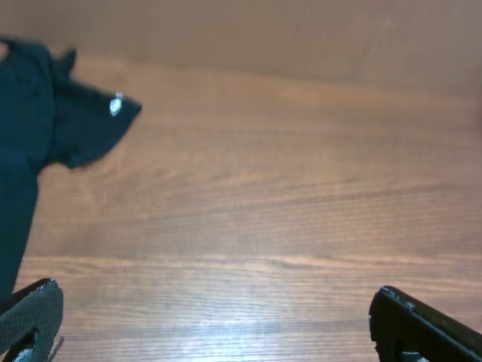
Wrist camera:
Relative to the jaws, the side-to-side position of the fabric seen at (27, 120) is 23.4 centimetres to the left.
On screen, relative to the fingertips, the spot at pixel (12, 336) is lower.
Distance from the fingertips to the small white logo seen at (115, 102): 42.1 centimetres.
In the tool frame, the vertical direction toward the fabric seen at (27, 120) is down.
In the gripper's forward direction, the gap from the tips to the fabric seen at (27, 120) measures 31.6 centimetres.
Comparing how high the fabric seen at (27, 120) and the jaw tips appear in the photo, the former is higher.
